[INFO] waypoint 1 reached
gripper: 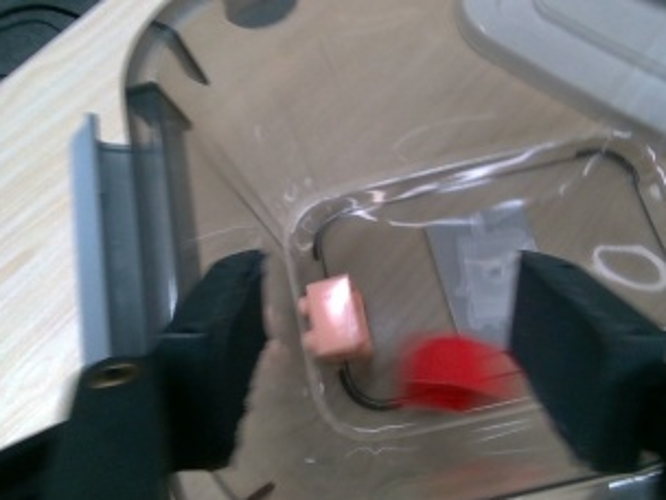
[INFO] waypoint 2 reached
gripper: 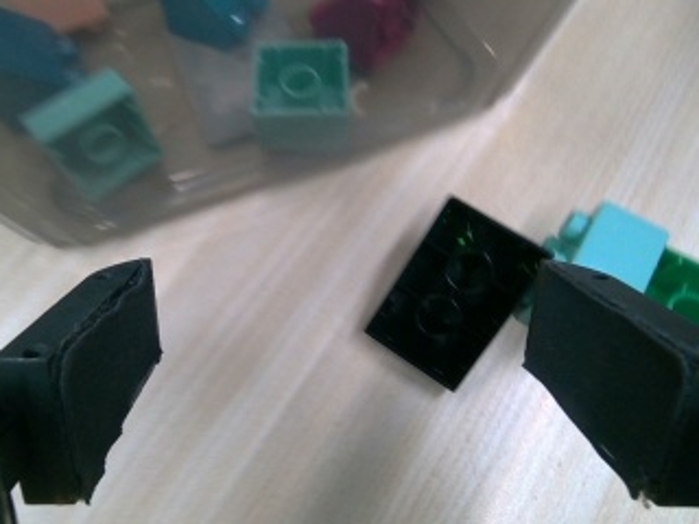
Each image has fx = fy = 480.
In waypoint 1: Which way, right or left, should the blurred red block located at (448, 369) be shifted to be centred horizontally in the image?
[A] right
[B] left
B
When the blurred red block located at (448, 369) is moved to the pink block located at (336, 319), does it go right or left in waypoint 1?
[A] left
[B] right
A
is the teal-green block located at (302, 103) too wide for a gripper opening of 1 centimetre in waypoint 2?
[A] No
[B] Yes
B
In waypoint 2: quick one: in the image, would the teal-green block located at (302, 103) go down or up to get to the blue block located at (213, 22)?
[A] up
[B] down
A
